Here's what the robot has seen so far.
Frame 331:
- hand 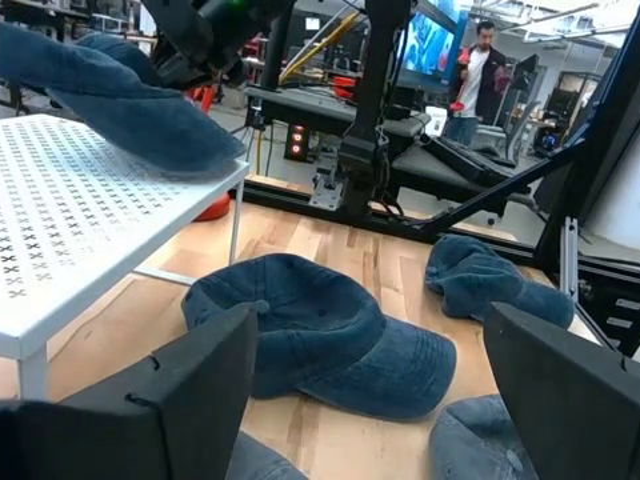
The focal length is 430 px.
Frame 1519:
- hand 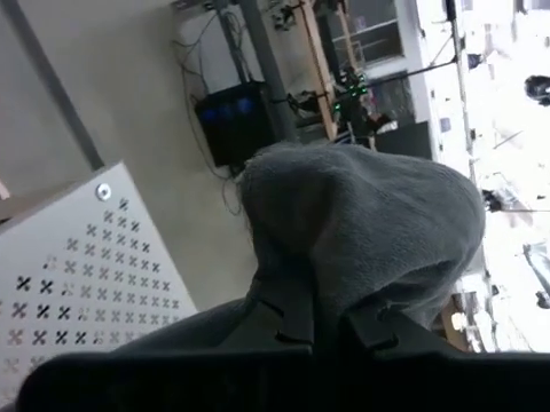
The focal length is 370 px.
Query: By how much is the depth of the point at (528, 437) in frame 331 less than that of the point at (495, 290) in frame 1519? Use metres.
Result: 4.467 metres
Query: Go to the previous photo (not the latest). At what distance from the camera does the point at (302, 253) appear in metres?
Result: 0.693 metres
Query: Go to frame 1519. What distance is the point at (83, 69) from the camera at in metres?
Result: 1.709 metres
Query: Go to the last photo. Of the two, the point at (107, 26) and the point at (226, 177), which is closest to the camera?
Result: The point at (107, 26)
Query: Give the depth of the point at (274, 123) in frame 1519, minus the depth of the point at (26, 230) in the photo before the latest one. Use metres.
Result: 2.270 metres
